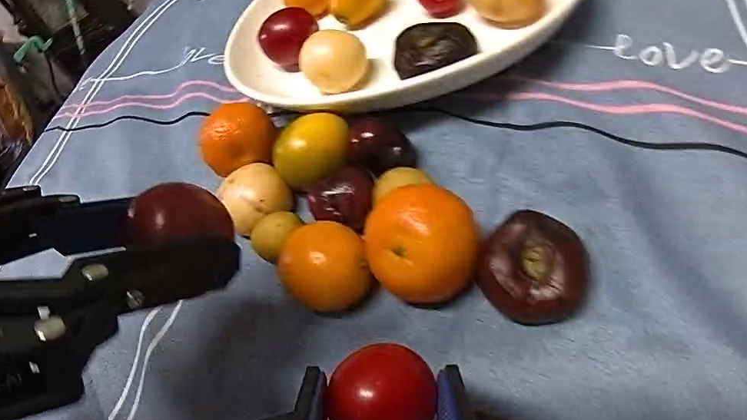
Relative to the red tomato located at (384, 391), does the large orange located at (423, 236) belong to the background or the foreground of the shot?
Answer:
The background.
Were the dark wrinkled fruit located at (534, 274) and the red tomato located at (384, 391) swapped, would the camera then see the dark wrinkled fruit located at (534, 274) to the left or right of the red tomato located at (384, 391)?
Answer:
Left.
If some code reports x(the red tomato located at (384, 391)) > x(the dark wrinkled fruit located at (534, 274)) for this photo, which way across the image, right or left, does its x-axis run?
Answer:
Left.
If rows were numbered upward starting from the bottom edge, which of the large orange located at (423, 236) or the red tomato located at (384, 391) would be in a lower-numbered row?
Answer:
The red tomato.
